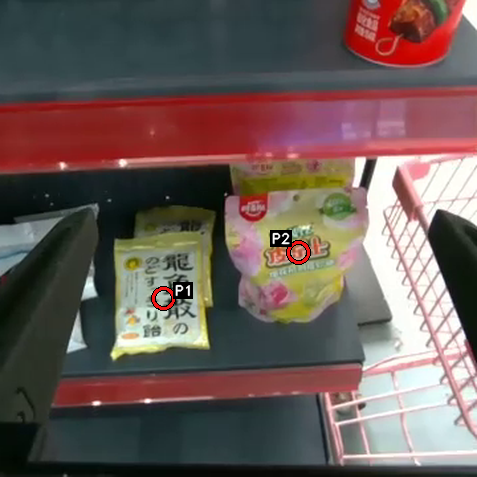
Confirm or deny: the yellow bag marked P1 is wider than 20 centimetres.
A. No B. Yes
A. No
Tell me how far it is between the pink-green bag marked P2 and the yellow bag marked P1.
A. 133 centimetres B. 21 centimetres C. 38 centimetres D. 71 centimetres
B. 21 centimetres
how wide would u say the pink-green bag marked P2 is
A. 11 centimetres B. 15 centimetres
B. 15 centimetres
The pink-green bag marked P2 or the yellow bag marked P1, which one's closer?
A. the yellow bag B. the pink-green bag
B. the pink-green bag
